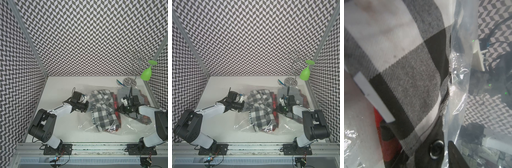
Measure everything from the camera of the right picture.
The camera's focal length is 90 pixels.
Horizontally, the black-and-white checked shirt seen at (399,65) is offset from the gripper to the left.
